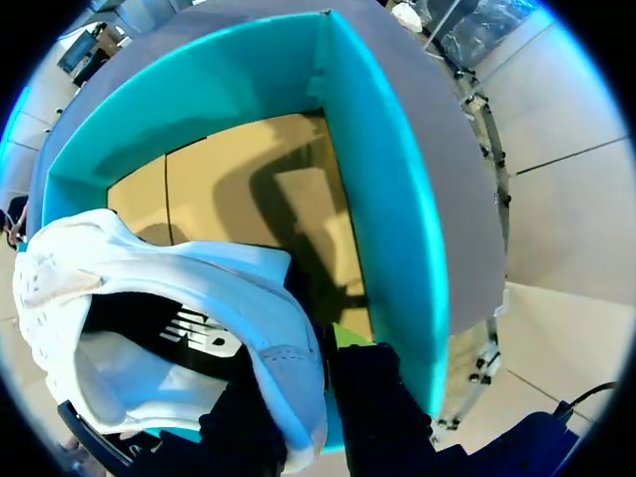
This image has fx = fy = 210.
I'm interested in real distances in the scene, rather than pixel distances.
Operator: Quick check: how far is the spot at (419, 367) from the spot at (432, 208)?
Robot: distance from the spot at (419, 367) to the spot at (432, 208) is roughly 97 mm
Operator: Quick check: how far is the spot at (203, 193) from the spot at (190, 139)?
Robot: distance from the spot at (203, 193) to the spot at (190, 139) is roughly 77 mm
Operator: Quick check: how far is the spot at (351, 63) from the spot at (235, 219)?
Robot: distance from the spot at (351, 63) to the spot at (235, 219) is roughly 185 mm
